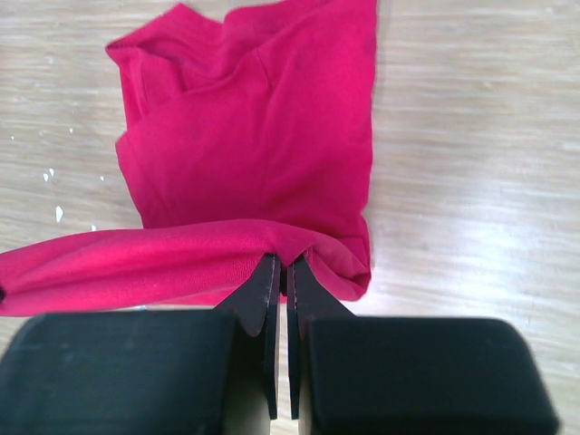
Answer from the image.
Input: What's the z-distance of pixel (265, 158) from the camera, in m? Answer in JSON.
Output: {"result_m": 0.299}
Input: How far away does pixel (189, 105) sit from the point where this was shot, in m? Answer in JSON.
Output: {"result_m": 0.305}
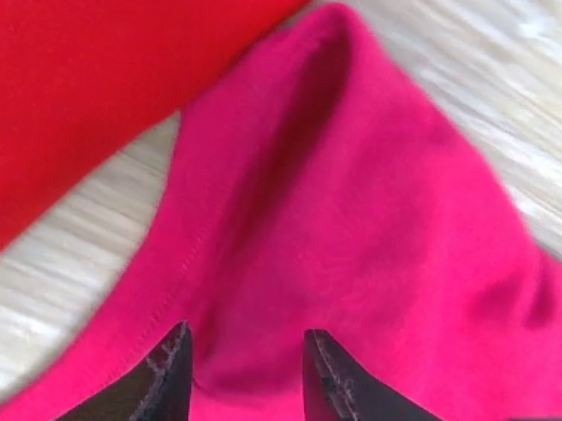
Input: What's the z-distance of pixel (0, 329) from the camera, in m? Answer in JSON.
Output: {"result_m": 0.162}
Input: How far away does pixel (346, 65) sit from the point where this was shot, in m? Answer in JSON.
Output: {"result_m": 0.147}
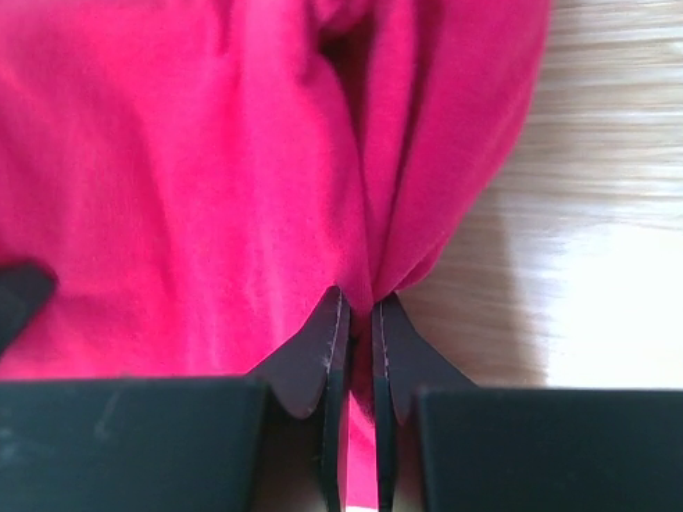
Input: What's the z-distance of pixel (328, 222) from the camera, in m? Answer in JSON.
Output: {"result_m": 0.133}
Input: How far away does pixel (553, 86) sit from the point where this was shot, in m? Answer in JSON.
Output: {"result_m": 0.163}
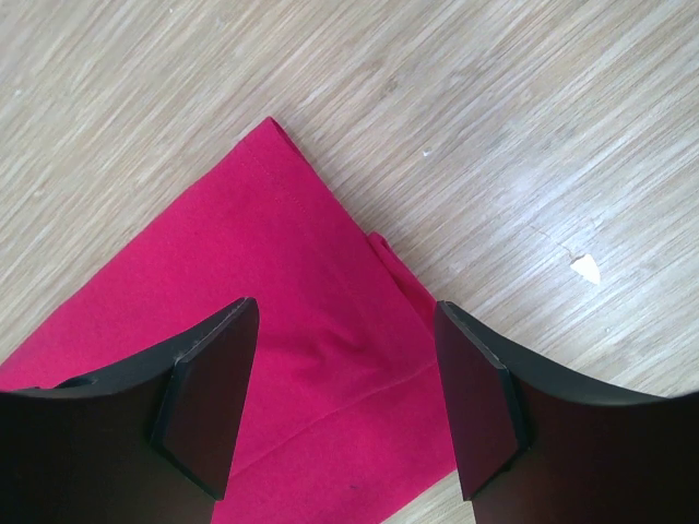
Input: What's the z-distance of pixel (556, 207) from the camera, in m? Answer in JSON.
Output: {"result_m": 0.190}
Input: How far away does pixel (308, 394) sit from the point where this was shot, in m? Answer in JSON.
Output: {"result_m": 0.217}
